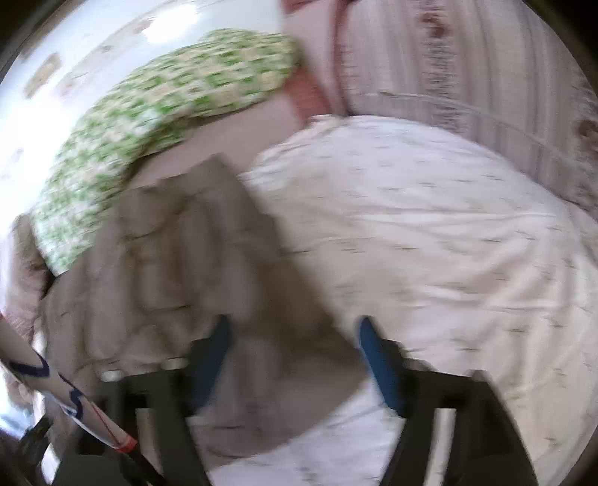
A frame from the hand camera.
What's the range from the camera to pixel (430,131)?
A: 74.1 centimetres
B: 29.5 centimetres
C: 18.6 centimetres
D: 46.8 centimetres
B
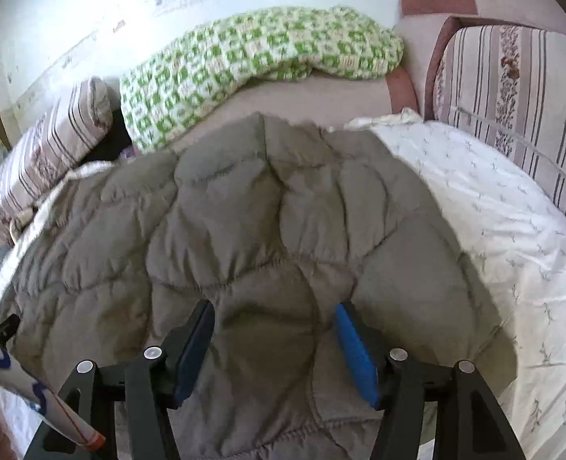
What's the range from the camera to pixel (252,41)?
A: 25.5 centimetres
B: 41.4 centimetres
B
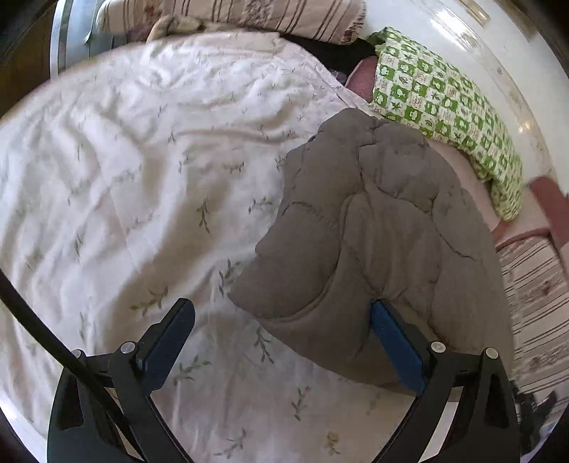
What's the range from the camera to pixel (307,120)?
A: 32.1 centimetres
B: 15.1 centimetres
A
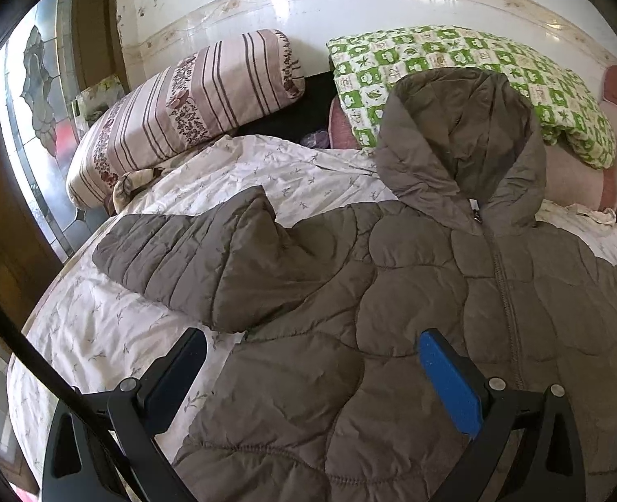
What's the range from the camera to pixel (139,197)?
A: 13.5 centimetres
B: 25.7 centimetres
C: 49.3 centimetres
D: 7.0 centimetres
C
